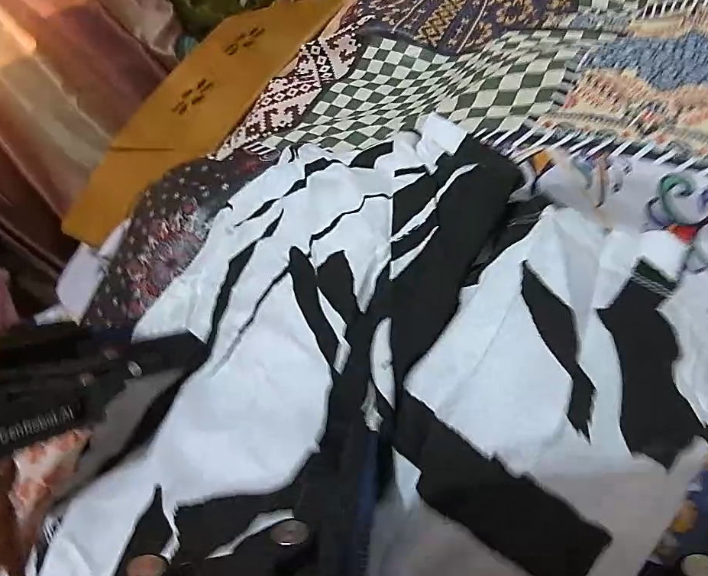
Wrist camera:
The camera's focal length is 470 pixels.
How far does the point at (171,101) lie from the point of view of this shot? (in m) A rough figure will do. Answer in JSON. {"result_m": 0.70}
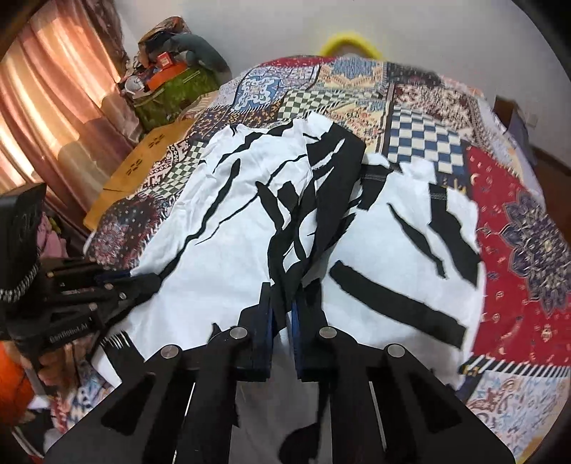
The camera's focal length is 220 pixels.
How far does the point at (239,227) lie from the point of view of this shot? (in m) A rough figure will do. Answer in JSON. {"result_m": 0.17}
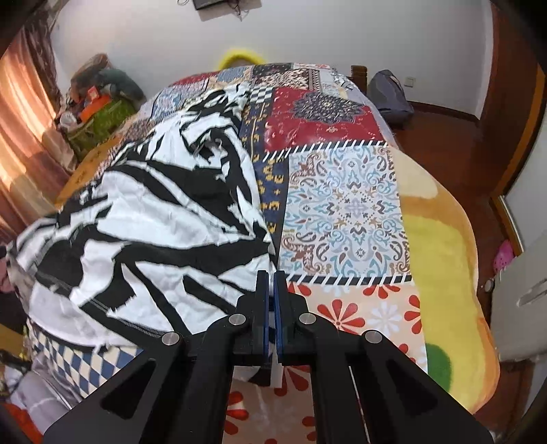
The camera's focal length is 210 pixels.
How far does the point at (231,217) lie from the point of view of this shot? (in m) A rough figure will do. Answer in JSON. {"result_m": 0.18}
